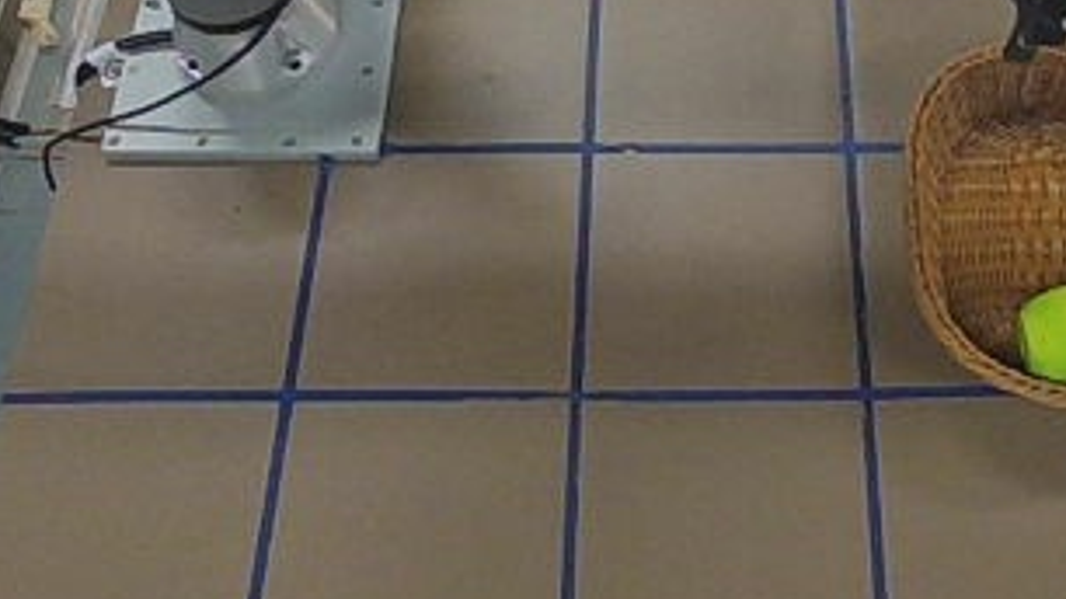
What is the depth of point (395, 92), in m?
1.213
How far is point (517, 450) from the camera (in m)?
1.042
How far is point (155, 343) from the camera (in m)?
1.089
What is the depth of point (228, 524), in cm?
101.3
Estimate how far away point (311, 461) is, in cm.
103.6
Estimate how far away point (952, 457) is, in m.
1.034
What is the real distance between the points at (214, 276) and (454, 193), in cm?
21.8
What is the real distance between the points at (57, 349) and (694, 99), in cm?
59.4
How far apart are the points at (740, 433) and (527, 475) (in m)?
0.174
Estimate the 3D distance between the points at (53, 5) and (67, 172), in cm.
129.0
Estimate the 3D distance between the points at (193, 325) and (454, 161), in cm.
26.4
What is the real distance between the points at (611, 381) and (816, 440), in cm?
17.7
